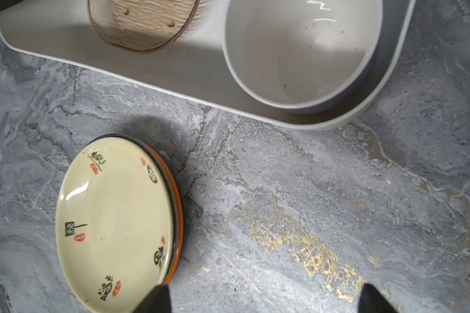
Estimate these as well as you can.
Q1. Which way should the gripper drift, right or left, to steer clear of the stacked plates seen at x=116, y=222?
A1. right

Q2. To put the stacked plates seen at x=116, y=222 dead centre, is aiming the camera a bit more to the right the correct fix?
A2. no

